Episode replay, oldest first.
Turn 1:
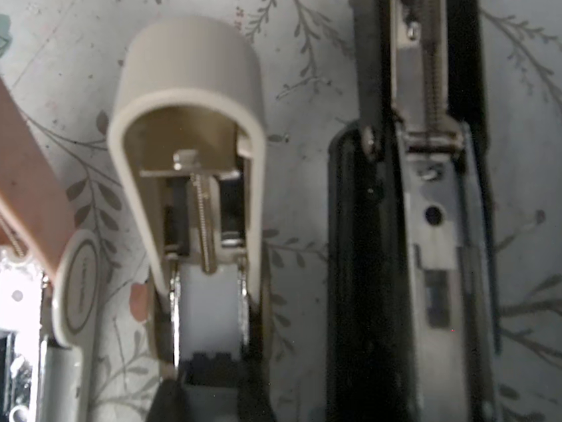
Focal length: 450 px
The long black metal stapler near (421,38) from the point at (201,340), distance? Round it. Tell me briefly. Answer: About 8 cm apart.
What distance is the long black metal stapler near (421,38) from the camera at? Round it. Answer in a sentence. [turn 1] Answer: That's 10 cm.
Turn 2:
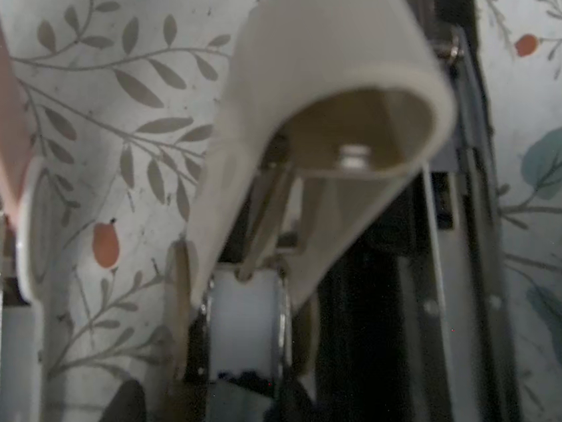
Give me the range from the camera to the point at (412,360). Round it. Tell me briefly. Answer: Roughly 10 cm.
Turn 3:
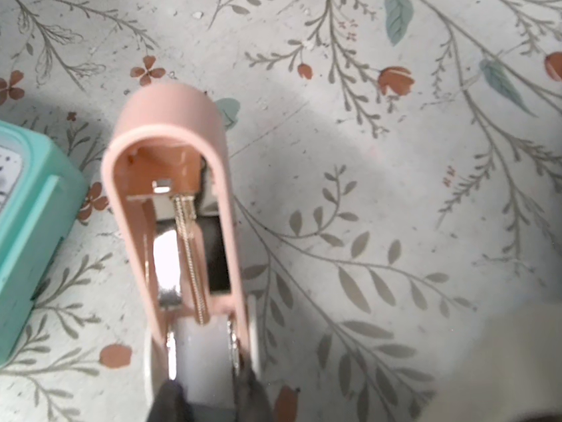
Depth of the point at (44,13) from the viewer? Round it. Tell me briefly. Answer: Somewhere near 16 cm.
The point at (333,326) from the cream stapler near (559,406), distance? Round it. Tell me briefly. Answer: Around 7 cm.
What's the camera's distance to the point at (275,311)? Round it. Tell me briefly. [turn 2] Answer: About 9 cm.
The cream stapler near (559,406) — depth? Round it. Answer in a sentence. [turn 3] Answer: The camera is 6 cm from the cream stapler near (559,406).
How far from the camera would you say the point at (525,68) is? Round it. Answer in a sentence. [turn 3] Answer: It's 16 cm away.
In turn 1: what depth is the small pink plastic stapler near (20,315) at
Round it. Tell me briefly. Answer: Looks like 10 cm.
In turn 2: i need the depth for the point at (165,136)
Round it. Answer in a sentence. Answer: It's about 10 cm away.
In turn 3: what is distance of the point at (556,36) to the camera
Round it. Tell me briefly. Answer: About 16 cm from the camera.
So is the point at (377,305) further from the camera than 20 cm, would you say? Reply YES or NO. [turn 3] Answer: NO
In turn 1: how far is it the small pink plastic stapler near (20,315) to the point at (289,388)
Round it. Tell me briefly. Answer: Around 7 cm, point to point.
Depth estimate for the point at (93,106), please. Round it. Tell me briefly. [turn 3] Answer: Looks like 15 cm.
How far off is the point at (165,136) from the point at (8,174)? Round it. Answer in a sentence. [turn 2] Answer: The distance is about 4 cm.
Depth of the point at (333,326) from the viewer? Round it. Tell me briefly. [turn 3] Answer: Maybe 13 cm.
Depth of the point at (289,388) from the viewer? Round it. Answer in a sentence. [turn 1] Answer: It's roughly 12 cm from the lens.
